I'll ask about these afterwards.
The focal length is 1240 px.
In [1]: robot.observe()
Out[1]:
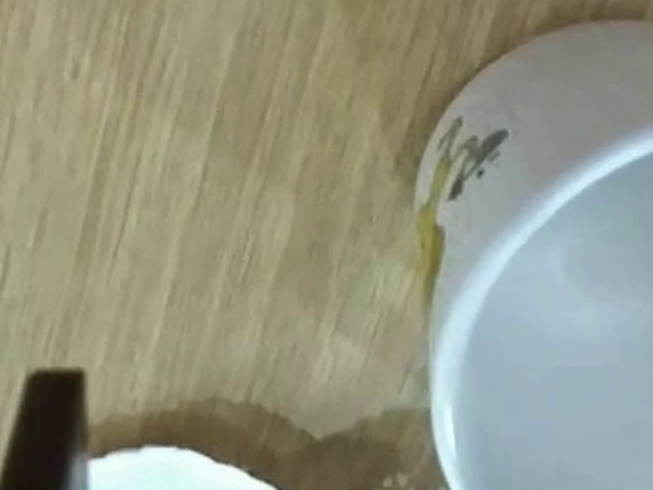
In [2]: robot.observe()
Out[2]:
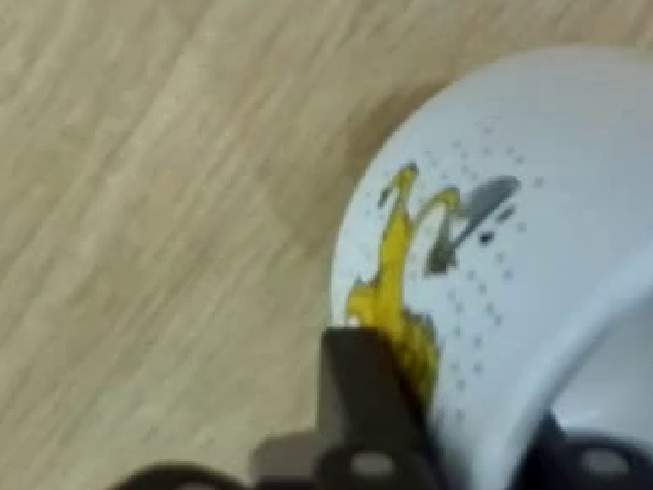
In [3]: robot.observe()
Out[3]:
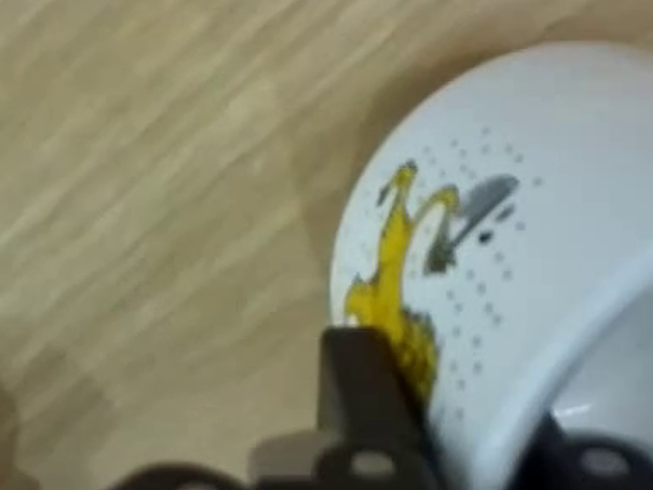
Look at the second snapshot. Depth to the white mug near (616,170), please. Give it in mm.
147 millimetres
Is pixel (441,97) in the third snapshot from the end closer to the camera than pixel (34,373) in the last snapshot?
no
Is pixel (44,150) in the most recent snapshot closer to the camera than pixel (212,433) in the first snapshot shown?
yes
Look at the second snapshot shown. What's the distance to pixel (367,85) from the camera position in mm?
228 millimetres
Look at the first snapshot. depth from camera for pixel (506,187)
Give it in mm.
203 millimetres
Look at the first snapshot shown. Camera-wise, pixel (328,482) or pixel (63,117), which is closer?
pixel (63,117)
